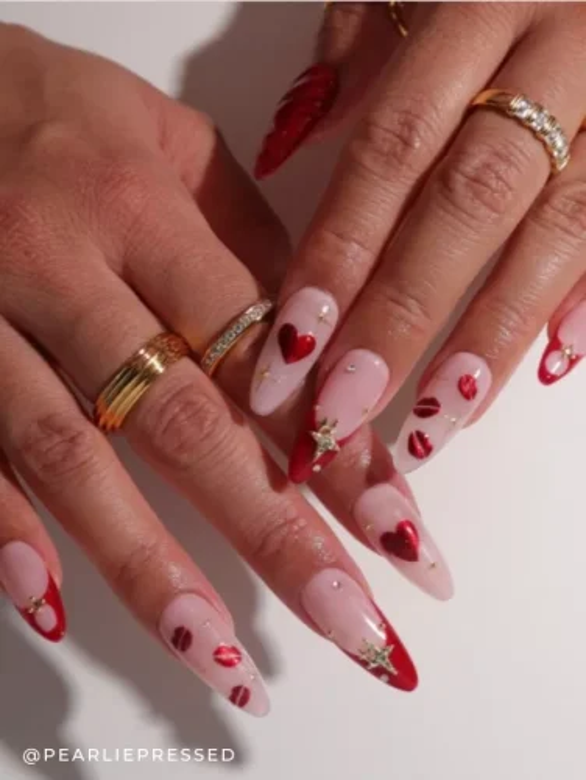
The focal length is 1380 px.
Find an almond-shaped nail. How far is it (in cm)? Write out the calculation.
Location: (292, 348)
Endpoints: (256, 414), (323, 292)
Apparent span = √((323 − 256)² + (414 − 292)²) = 139 px
Actual span ≈ 2.3 cm
Depth = focal length × actual span ÷ apparent span = 1380 × 2.3 ÷ 139 = 22.8 cm
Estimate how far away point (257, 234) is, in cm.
27.0
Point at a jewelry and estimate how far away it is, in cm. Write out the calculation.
Location: (136, 379)
Endpoints: (95, 423), (176, 336)
Apparent span = √((176 − 95)² + (423 − 336)²) = 119 px
Actual span ≈ 2.1 cm
Depth = focal length × actual span ÷ apparent span = 1380 × 2.1 ÷ 119 = 24.4 cm
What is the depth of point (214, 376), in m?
0.243
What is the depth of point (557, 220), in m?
0.243
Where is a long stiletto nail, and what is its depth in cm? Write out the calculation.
Location: (338, 411)
Endpoints: (293, 481), (376, 354)
Apparent span = √((376 − 293)² + (481 − 354)²) = 152 px
Actual span ≈ 2.5 cm
Depth = focal length × actual span ÷ apparent span = 1380 × 2.5 ÷ 152 = 22.7 cm
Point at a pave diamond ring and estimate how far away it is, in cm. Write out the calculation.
Location: (530, 122)
Endpoints: (485, 89), (569, 155)
Apparent span = √((569 − 485)² + (155 − 89)²) = 107 px
Actual span ≈ 1.9 cm
Depth = focal length × actual span ÷ apparent span = 1380 × 1.9 ÷ 107 = 24.5 cm
